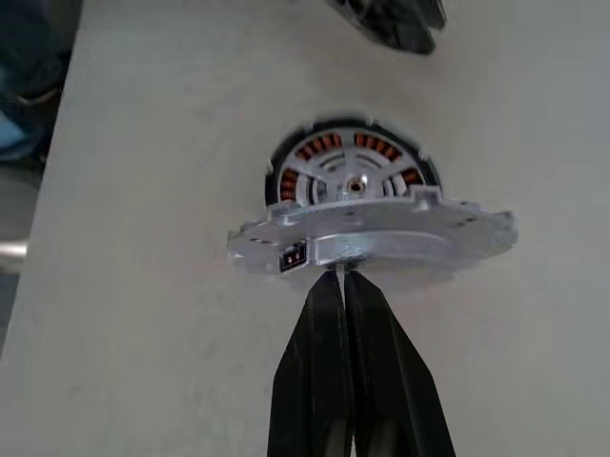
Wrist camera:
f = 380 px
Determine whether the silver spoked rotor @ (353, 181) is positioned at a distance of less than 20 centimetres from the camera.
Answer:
yes
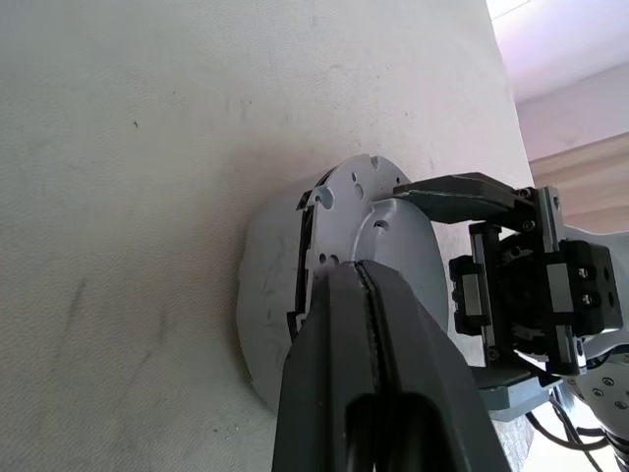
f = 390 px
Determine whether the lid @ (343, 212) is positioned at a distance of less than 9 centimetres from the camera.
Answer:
no
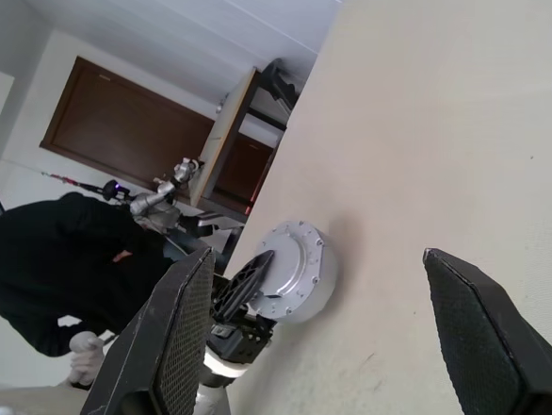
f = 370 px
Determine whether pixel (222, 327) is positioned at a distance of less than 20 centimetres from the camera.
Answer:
no
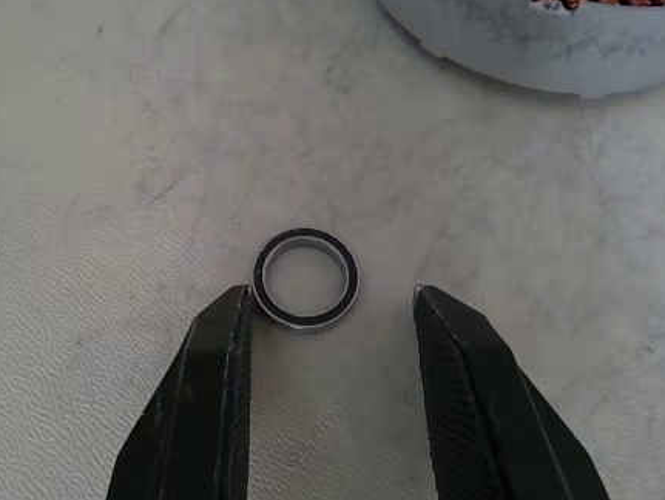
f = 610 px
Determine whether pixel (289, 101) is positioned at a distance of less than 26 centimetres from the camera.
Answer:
yes
